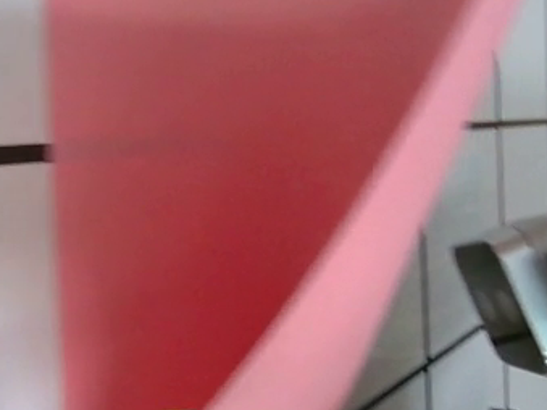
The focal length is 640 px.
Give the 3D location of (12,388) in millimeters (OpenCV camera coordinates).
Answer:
(-52, 36, 122)

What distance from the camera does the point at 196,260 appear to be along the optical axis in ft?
0.542

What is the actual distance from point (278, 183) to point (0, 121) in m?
0.092

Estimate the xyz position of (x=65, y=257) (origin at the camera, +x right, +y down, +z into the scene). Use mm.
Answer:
(-44, 11, 132)

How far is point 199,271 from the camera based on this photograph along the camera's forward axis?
166 millimetres

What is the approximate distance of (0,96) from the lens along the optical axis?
0.119 meters

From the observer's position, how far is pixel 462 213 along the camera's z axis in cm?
31.1

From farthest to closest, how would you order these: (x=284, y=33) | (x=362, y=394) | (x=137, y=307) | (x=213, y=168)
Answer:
(x=362, y=394) > (x=284, y=33) > (x=213, y=168) > (x=137, y=307)

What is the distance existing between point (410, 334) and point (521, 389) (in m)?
0.160

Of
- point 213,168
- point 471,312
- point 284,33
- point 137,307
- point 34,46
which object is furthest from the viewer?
point 471,312

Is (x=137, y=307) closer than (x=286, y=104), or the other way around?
(x=137, y=307)

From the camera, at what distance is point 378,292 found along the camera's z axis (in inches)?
9.66

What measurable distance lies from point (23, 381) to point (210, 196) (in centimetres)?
6.8

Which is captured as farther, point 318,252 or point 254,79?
point 318,252

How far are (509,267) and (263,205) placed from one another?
70mm

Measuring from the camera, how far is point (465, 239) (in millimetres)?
315

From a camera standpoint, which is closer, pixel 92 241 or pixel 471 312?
pixel 92 241

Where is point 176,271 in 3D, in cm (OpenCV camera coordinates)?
(-2.4, 1.7, 15.9)

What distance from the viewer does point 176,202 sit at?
159 mm

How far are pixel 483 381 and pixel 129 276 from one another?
0.247 metres

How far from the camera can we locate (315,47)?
209 millimetres

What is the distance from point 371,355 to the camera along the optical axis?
241 millimetres

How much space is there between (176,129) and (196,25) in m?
0.029
